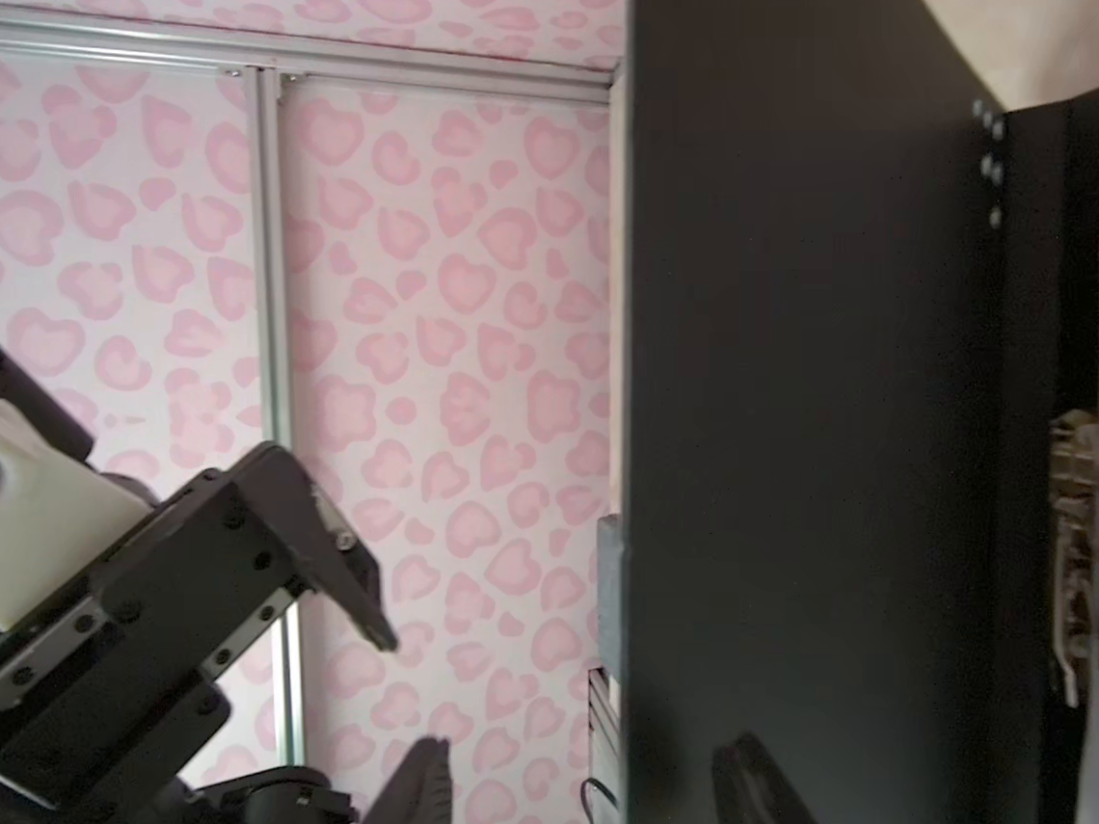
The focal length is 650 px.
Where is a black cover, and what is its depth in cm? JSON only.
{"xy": [813, 241], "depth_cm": 11.6}
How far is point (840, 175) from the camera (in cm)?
12.3
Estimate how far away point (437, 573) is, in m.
0.85
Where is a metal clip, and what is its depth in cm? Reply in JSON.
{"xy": [1077, 430], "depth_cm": 23.4}
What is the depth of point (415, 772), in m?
0.08
